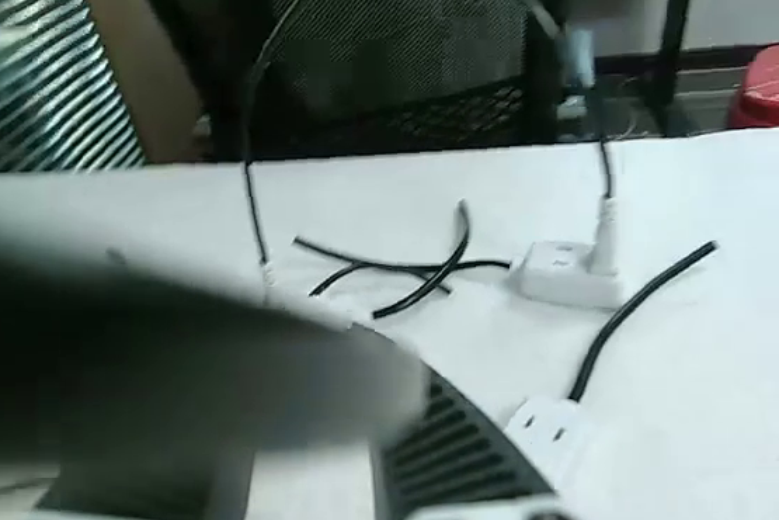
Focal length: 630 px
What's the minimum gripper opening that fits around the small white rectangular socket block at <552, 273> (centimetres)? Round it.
3
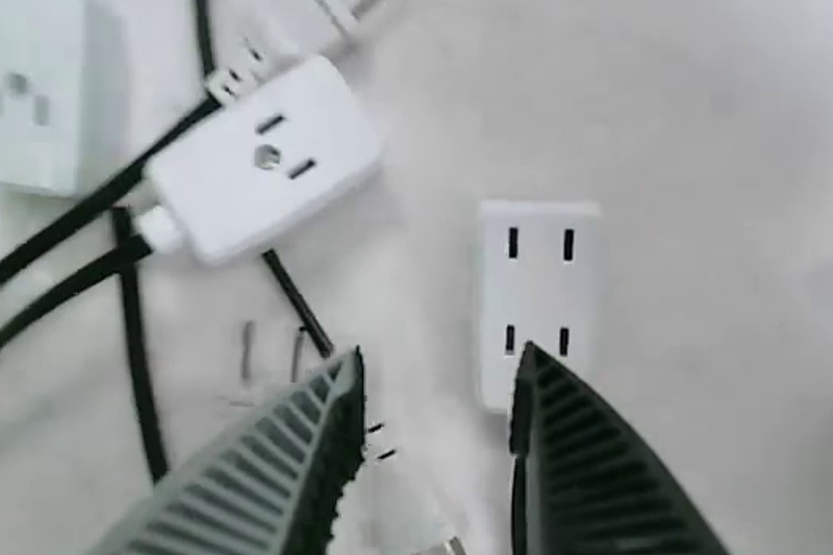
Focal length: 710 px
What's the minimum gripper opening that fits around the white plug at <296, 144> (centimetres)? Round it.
3
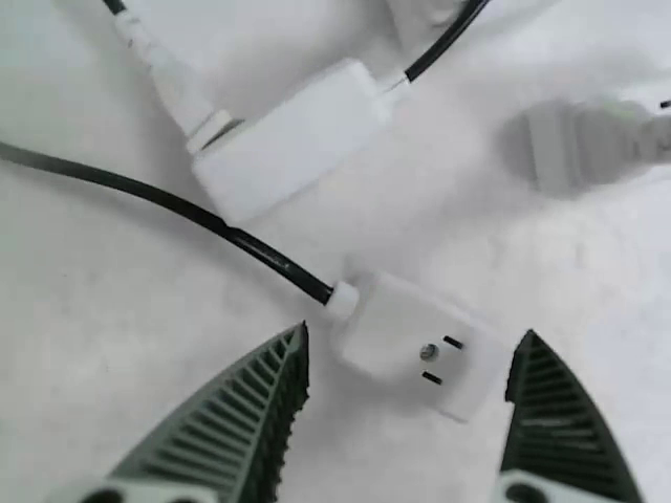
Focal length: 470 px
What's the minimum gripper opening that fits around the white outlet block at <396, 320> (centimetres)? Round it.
3
